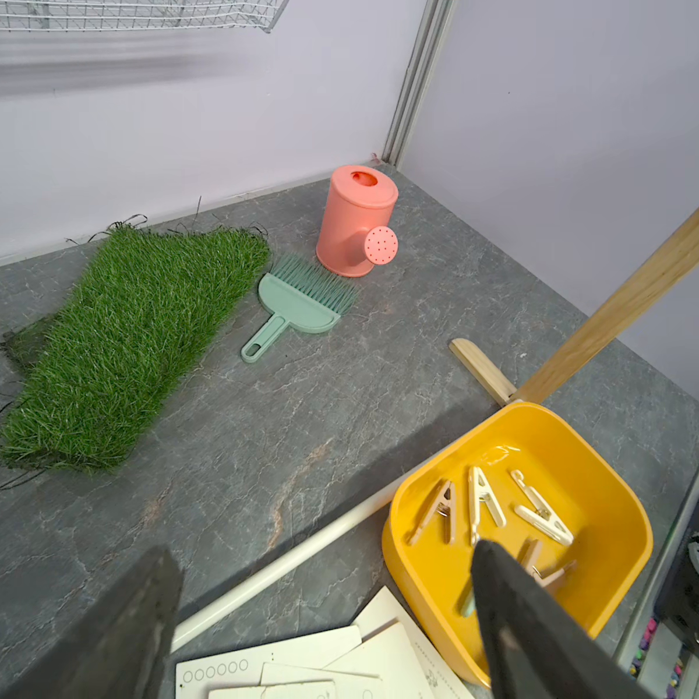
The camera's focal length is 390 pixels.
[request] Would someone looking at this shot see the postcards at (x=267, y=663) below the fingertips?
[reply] Yes.
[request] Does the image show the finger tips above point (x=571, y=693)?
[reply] Yes.
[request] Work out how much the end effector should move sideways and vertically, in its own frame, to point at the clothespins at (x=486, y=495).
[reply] Right by 7.0 inches; down by 9.1 inches.
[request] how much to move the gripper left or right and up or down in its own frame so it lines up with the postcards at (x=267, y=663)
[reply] Left by 1.5 inches; down by 9.9 inches.
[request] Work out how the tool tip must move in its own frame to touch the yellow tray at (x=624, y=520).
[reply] Right by 11.8 inches; down by 8.9 inches; forward by 8.1 inches.
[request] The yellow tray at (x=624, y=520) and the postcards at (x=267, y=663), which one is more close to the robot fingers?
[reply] The postcards.
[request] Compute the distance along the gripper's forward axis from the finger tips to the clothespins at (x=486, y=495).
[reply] Approximately 9.4 inches.
